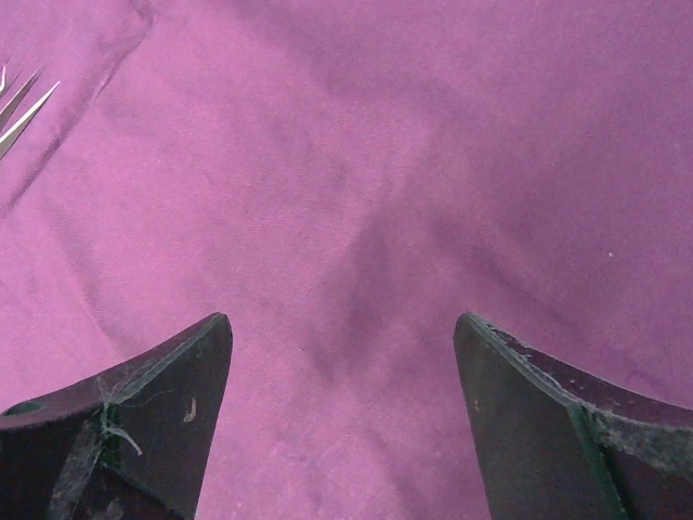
Estimate the distance that separates the surface at (112, 293) and the surface at (478, 478). Tell me briefly.
Just about 215 mm.
Need depth of the surface at (330, 77) from the camera. Answer in a sentence.
It's about 246 mm away.
Could you tell me how far apart the surface at (288, 83) and the surface at (218, 319) really are? Answer in a sentence.
That's roughly 158 mm.
What's the camera's distance to the surface at (478, 478)? Answer in a sentence.
Its depth is about 217 mm.
Which is the closer of the two, the surface at (112, 293) or the surface at (218, 319)? Answer in a sentence.
Pretty sure it's the surface at (218, 319).
What's the z-distance of the surface at (646, 57) from the camera? Tell me briefly.
Maybe 217 mm.
what is distance of the surface at (288, 83) to the camera
Answer in a sentence.
It's 250 mm away.
What's the camera's distance to the surface at (567, 152)? Tell me briefly.
Roughly 220 mm from the viewpoint.
